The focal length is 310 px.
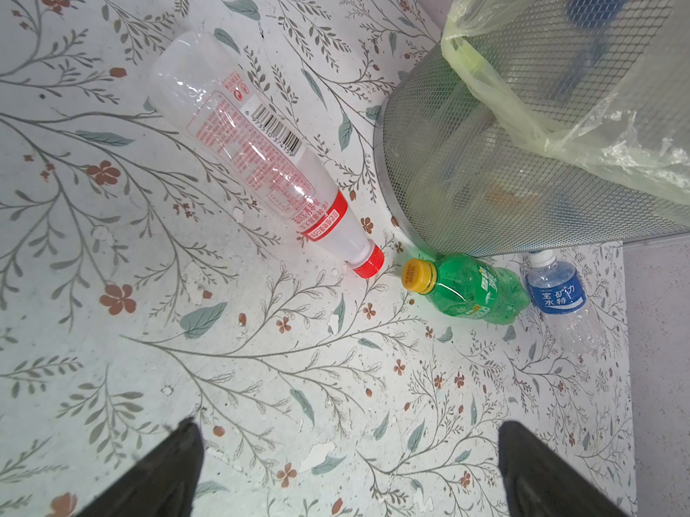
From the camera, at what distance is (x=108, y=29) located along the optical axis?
0.221 metres

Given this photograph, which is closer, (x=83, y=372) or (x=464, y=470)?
(x=83, y=372)

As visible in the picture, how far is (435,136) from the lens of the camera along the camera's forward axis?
25.9cm

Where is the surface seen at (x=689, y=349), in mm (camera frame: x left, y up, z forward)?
(-699, -173, 601)

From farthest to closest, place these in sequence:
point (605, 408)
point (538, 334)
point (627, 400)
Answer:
point (627, 400) > point (605, 408) > point (538, 334)

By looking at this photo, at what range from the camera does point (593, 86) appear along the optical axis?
0.155 meters

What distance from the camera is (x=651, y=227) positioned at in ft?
0.638

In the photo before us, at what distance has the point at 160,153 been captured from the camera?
0.738ft

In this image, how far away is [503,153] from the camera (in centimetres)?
21.5

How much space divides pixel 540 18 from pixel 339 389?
27.9 cm

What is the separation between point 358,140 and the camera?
0.321 m

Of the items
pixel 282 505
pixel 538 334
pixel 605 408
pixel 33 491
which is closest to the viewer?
pixel 33 491

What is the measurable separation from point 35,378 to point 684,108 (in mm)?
345

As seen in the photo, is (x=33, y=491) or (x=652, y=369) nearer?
(x=33, y=491)

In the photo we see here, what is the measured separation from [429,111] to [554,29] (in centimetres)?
10.3

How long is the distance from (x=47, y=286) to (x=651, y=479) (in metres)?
0.949

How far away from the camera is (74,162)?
199 mm

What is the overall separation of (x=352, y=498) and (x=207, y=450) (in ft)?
0.413

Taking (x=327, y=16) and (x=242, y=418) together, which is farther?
(x=327, y=16)

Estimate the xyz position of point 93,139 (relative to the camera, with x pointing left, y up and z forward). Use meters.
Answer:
(0.159, 0.071, 0.206)

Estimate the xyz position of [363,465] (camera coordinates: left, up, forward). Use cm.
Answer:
(-1.6, -16.6, 26.6)

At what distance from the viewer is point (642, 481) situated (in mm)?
592

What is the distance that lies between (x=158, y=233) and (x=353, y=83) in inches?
9.26
